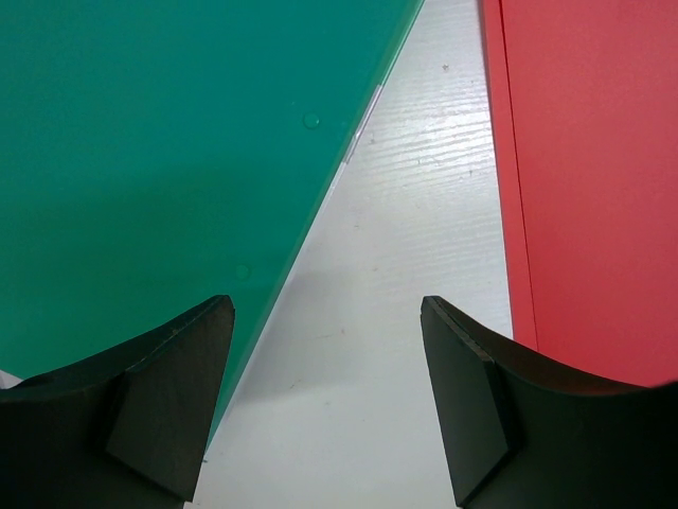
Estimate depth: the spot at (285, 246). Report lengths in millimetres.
Estimated at 216 millimetres.
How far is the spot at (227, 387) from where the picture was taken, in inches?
Roughly 9.1 inches.
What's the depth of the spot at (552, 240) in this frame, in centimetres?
Close to 23.8 centimetres.
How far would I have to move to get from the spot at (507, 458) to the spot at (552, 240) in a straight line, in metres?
approx 0.194 metres
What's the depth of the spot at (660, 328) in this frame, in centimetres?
It's 25.0 centimetres away.
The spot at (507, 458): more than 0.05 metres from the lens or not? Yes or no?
Yes
